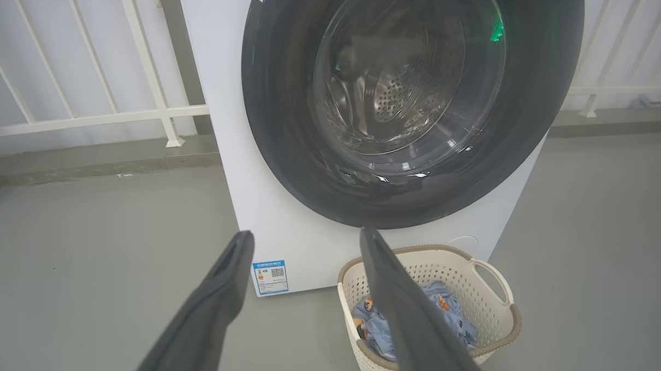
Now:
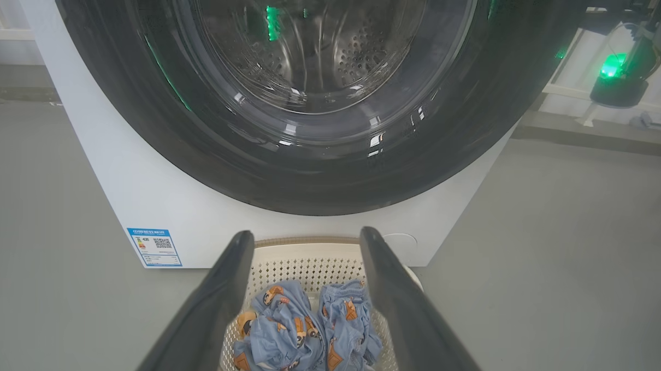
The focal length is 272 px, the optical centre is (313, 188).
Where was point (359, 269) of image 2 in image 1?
[436, 272]
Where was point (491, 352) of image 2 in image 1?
[562, 323]
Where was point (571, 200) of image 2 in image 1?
[594, 186]
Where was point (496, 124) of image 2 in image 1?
[533, 140]
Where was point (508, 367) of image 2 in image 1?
[580, 333]
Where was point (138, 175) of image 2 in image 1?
[269, 218]
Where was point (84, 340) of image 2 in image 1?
[229, 363]
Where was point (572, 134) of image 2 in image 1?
[579, 127]
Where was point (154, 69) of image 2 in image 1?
[299, 142]
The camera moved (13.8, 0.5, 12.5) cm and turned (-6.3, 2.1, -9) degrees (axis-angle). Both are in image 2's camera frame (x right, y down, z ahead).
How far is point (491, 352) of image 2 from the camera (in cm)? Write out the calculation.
Same point in image 1: (562, 323)
Lens distortion: too large to triangulate
Depth ≈ 47.2 cm
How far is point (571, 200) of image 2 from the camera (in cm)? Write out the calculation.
Same point in image 1: (594, 186)
Lens distortion: too large to triangulate
Depth ≈ 87.0 cm
